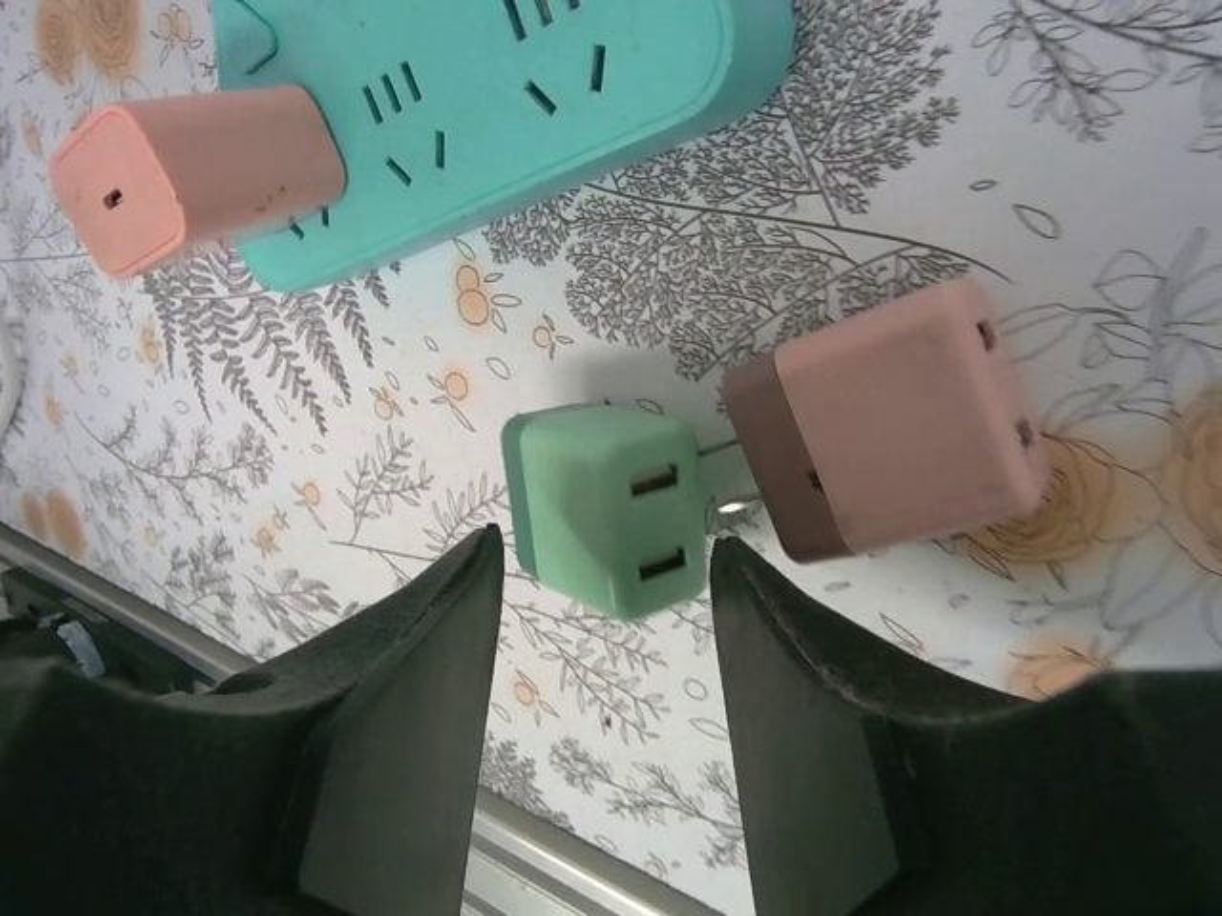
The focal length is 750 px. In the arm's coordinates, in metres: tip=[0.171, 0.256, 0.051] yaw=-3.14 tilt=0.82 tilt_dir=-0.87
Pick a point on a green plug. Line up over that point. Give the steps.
Green plug: at (608, 506)
Going straight down, the gripper lands at: (616, 545)
Offset right in the image: about -0.001 m
Offset up in the image: about 0.008 m
Image right, in the arm's axes = (cos(yaw), sin(yaw)) = (cos(-3.14), sin(-3.14)) = (-1.000, -0.002)
Image up, in the arm's axes = (-sin(yaw), cos(yaw)) = (0.002, -1.000)
Move = offset right * image right + offset up * image up = -0.001 * (-1.000, -0.002) + 0.008 * (0.002, -1.000) = (0.001, -0.008) m
Target = tip + move = (0.171, 0.256) + (0.001, -0.008) = (0.172, 0.248) m
Distance to move = sqrt(0.001^2 + (-0.008)^2) = 0.008 m
Lined up before the move (within 0.02 m)? 0.008 < 0.02, so yes
